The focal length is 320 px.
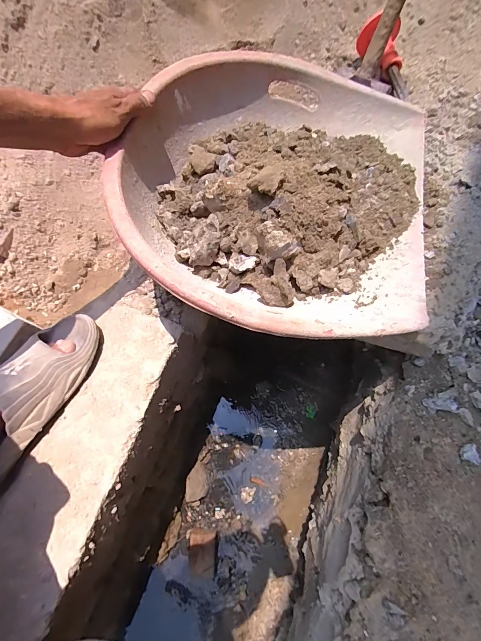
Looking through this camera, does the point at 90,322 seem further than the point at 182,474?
No

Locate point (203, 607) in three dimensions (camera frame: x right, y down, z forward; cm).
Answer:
(-8.3, 64.9, 71.3)

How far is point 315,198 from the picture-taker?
0.41 metres

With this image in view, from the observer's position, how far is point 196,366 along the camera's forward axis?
0.63 metres

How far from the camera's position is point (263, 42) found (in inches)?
22.79

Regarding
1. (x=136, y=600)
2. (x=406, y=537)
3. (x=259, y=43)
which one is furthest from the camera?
(x=136, y=600)

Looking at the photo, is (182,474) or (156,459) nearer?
(156,459)

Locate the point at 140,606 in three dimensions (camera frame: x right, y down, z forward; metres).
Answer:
(-0.226, 0.648, 0.716)

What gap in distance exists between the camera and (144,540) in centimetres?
63.5

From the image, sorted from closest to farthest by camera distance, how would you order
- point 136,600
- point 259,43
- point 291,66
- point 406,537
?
point 406,537, point 291,66, point 259,43, point 136,600

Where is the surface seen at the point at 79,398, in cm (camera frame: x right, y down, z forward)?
(-25.0, 12.1, 49.1)

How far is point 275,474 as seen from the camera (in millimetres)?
803

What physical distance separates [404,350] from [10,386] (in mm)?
542

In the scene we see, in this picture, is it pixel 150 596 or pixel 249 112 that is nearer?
pixel 249 112

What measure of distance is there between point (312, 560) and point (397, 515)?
0.25 m

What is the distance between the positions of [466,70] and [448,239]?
0.35 meters

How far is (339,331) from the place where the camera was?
0.35m

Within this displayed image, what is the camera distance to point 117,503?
471mm

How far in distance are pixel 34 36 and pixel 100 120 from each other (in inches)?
14.04

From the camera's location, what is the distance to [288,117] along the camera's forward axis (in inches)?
20.94

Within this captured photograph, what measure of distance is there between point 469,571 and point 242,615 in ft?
1.88

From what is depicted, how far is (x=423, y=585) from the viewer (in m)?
0.36

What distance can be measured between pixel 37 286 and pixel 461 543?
77.3 cm
